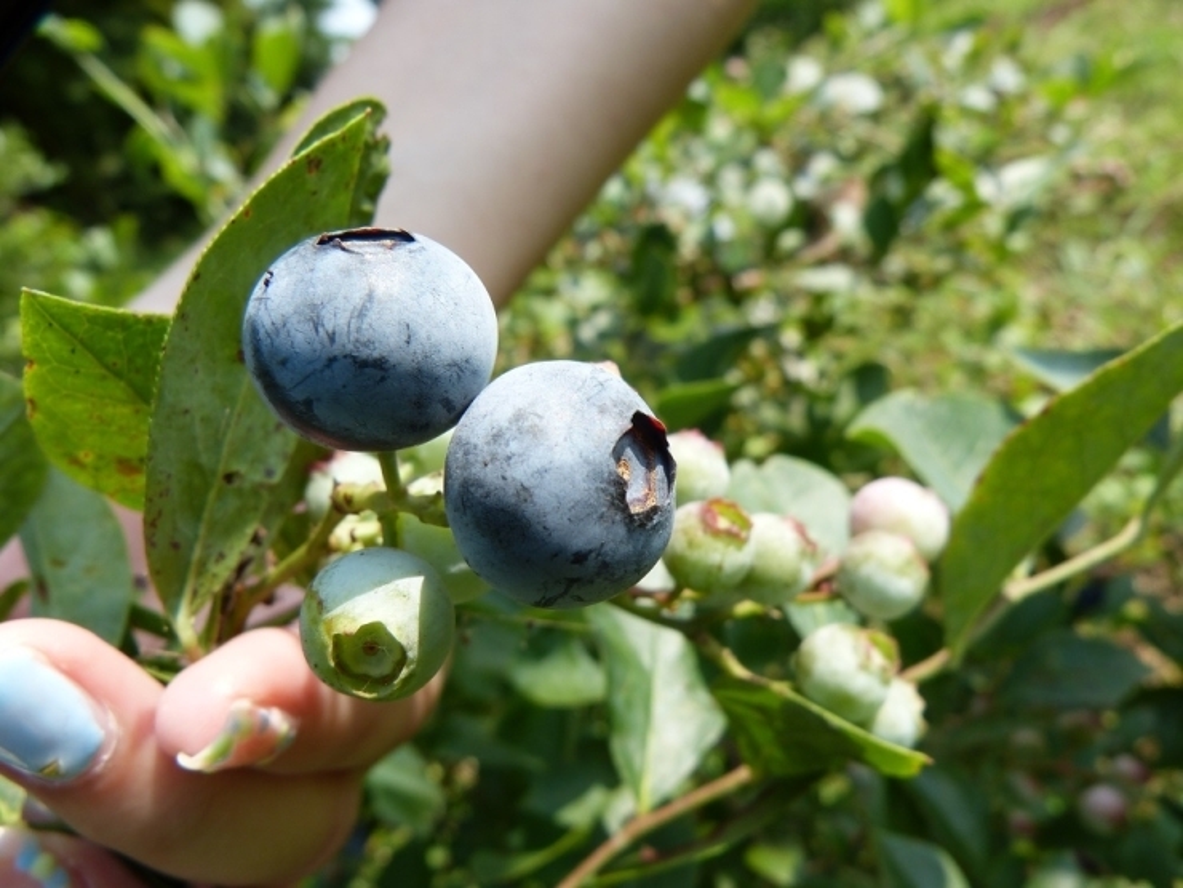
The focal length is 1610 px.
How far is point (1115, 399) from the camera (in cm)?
14.9
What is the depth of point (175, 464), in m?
0.128
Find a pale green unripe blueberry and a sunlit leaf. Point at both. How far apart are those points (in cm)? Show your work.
Pale green unripe blueberry: at (376, 624), depth ≈ 11.2 cm
Sunlit leaf: at (91, 389), depth ≈ 13.1 cm
Difference in the image plane ≈ 3.1 cm
Depth difference = 13.1 - 11.2 = 1.9 cm
Distance = sqrt(difference in the image plane^2 + depth difference^2) = sqrt(3.1^2 + 1.9^2) = 3.6 cm
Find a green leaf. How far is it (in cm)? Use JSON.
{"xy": [216, 386], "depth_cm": 12.8}
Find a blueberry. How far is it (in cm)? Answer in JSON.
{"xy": [368, 338], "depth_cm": 10.8}
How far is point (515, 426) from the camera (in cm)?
10.7
